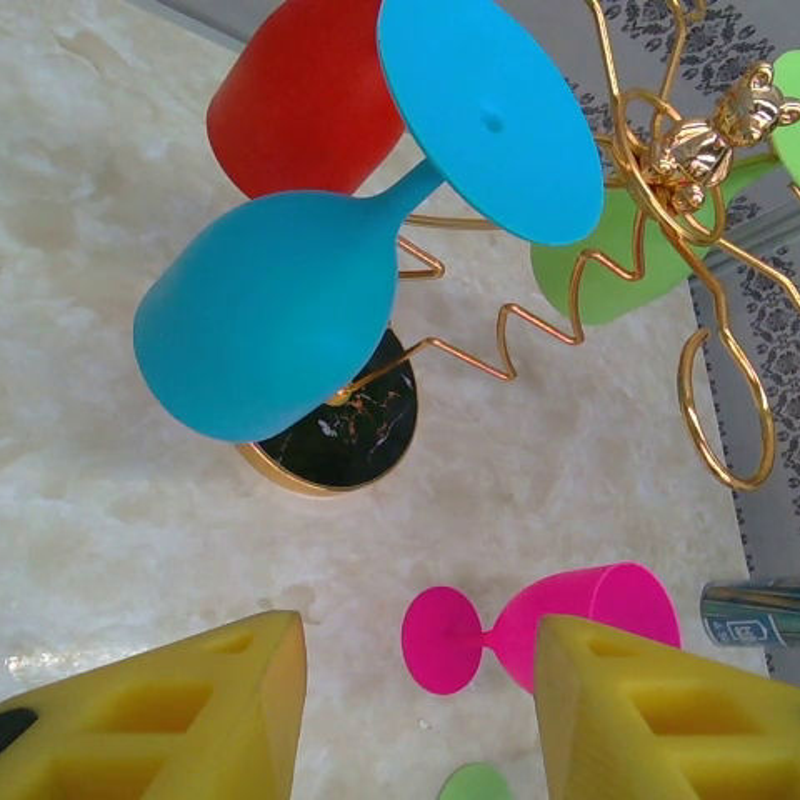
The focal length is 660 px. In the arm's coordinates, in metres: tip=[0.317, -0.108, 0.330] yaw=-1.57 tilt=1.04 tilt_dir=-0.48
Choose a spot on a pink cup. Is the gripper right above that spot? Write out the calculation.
Pink cup: at (620, 595)
Going straight down, the gripper lands at: (25, 672)
Offset right in the picture ≈ 0.275 m
Offset up in the picture ≈ 0.047 m
Picture right, in the arm's axes = (cos(yaw), sin(yaw)) = (cos(-1.57), sin(-1.57)) = (0.001, -1.000)
Picture up, in the arm's axes = (-sin(yaw), cos(yaw)) = (1.000, 0.001)
Move = offset right × picture right + offset up × picture up = 0.275 × (0.001, -1.000) + 0.047 × (1.000, 0.001) = (0.047, -0.275) m
Goal = tip + move = (0.317, -0.108) + (0.047, -0.275) = (0.364, -0.383) m
Distance to move = √(0.047² + (-0.275)²) = 0.279 m
Lined up (within 0.02 m)? 0.279 ≥ 0.02, so no
